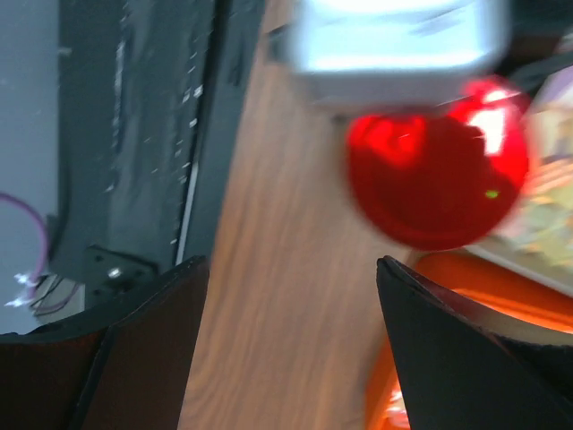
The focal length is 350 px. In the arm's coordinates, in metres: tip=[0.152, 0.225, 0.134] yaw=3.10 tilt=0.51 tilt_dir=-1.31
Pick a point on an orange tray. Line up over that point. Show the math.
Orange tray: at (516, 296)
Going straight down, the gripper lands at: (320, 180)
Gap right in the image ~ 0.135 m
Gap up in the image ~ -0.058 m
Image right, in the arm's axes = (cos(yaw), sin(yaw)) = (cos(3.10), sin(3.10)) = (-0.999, 0.042)
Image up, in the arm's axes = (-sin(yaw), cos(yaw)) = (-0.042, -0.999)
Move = gap right * image right + gap up * image up = 0.135 * (-0.999, 0.042) + (-0.058) * (-0.042, -0.999) = (-0.132, 0.064) m
Target = tip + move = (0.152, 0.225) + (-0.132, 0.064) = (0.020, 0.289) m
Distance to move = sqrt((-0.132)**2 + 0.064**2) = 0.147 m
Lined up to begin with (within 0.02 m)? 0.147 >= 0.02, so no
